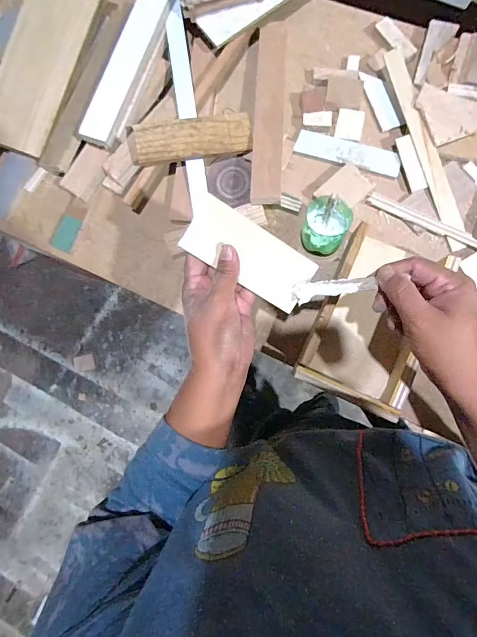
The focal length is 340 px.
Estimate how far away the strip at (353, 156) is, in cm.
47.7
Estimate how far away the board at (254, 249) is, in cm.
33.2
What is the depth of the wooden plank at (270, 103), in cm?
47.6
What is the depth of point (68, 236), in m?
0.502
